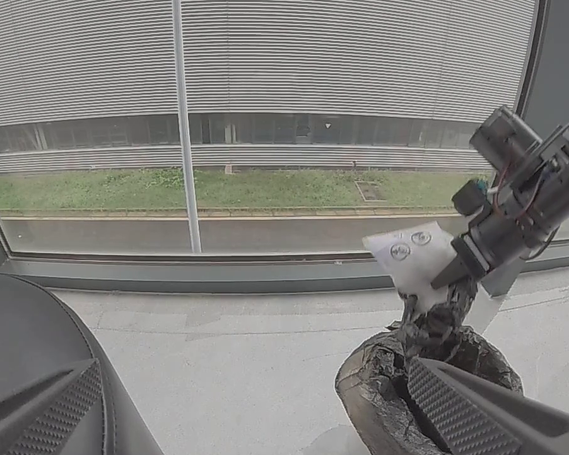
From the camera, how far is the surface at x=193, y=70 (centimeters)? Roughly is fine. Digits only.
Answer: 60
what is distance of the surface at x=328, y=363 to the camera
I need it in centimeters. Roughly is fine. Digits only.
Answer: 69
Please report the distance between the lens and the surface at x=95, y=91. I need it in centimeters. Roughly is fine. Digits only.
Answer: 59
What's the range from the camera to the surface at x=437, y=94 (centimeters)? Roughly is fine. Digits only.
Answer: 69
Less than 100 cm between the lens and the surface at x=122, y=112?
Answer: Yes.
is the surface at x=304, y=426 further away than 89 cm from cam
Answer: No.
